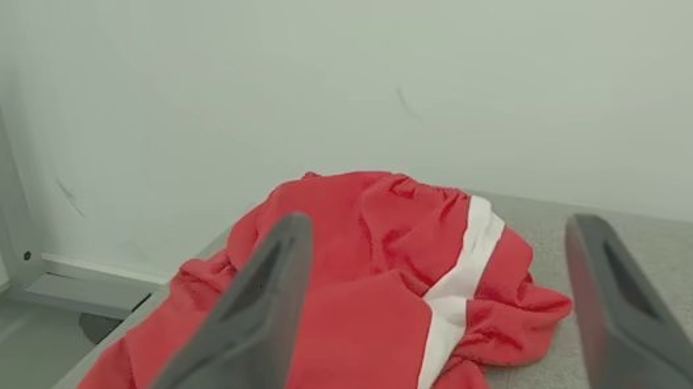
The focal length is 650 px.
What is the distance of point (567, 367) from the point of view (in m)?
0.301

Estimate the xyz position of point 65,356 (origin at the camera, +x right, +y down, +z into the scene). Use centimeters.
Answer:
(-34.5, 20.1, 85.4)

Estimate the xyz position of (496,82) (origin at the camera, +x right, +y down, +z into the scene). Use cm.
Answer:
(14.4, -10.8, 60.6)

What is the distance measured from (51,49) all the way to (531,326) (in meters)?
0.668

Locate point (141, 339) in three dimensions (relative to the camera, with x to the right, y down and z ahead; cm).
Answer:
(-9.8, 7.0, 32.8)

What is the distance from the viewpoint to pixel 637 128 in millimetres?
577

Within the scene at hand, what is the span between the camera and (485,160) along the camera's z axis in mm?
645

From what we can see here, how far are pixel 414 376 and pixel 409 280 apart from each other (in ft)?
0.313

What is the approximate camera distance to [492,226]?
346 mm

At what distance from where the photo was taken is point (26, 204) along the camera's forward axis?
840 millimetres

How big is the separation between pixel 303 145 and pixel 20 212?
1.238 feet

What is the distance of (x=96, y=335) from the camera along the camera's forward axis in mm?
845

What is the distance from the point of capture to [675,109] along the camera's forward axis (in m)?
0.558

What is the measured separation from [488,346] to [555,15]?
1.230ft

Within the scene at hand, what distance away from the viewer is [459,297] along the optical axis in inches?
12.14

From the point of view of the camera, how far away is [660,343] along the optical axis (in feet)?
0.249

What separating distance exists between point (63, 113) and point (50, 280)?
0.732 feet

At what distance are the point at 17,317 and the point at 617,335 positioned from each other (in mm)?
959
